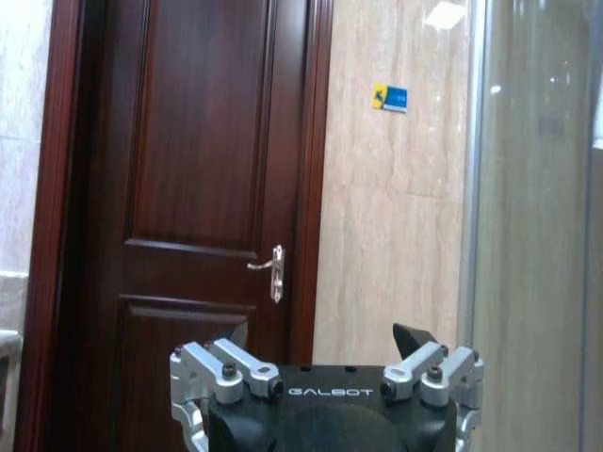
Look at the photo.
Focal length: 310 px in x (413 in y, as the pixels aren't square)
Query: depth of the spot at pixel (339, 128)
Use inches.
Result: 37.7 inches.
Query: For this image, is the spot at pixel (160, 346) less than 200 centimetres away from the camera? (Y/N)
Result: Y.
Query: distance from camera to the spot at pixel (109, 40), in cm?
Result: 94.0 centimetres.
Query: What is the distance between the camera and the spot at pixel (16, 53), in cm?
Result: 82.5 centimetres.
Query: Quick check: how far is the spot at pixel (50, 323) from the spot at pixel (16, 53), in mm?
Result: 558 millimetres.
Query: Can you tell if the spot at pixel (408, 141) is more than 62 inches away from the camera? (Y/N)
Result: N.
